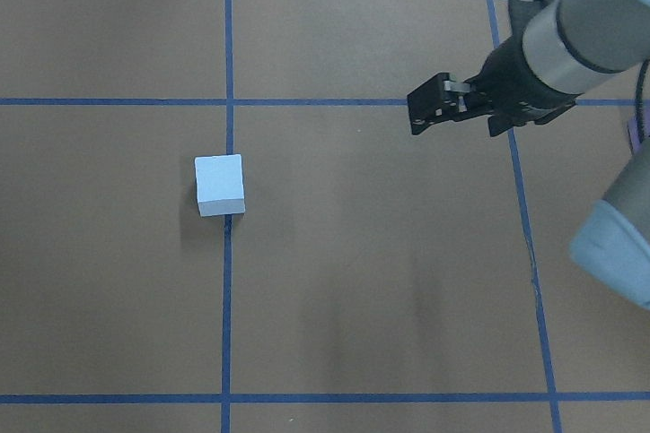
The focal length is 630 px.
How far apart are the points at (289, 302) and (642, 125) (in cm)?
54.6
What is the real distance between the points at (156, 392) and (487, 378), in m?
0.404
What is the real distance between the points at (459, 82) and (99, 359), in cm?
62.9
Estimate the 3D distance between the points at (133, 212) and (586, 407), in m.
0.614
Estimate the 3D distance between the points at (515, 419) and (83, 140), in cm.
66.2
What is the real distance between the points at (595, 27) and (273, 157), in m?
0.534
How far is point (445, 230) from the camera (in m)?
0.835
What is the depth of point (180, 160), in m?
0.863
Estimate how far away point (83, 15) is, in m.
0.944
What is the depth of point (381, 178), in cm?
86.2
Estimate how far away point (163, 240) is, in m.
0.826
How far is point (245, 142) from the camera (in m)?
0.878
